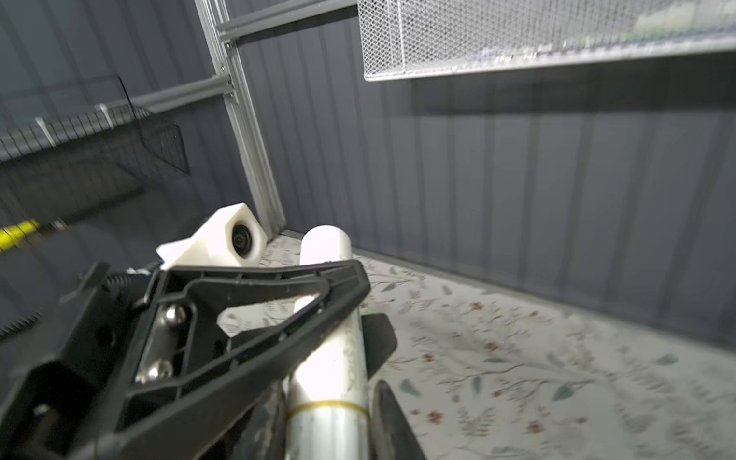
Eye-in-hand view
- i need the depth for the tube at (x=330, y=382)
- 9.4 cm
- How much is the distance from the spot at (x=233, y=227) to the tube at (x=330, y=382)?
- 11.8 cm
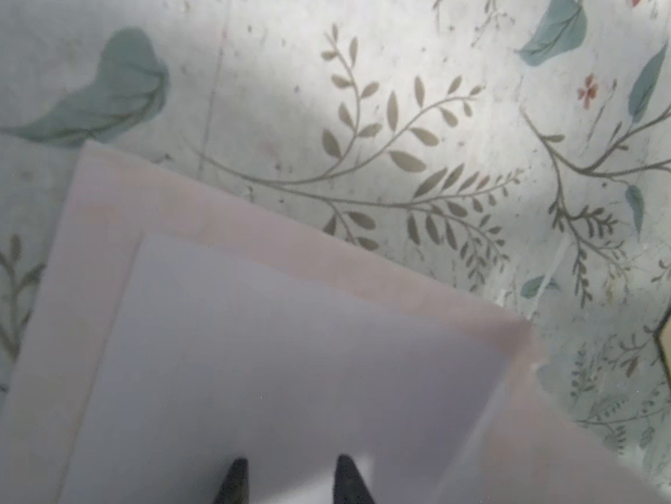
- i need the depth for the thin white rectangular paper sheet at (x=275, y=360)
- 9.3 cm
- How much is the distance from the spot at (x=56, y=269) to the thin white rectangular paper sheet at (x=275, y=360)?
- 5.0 cm
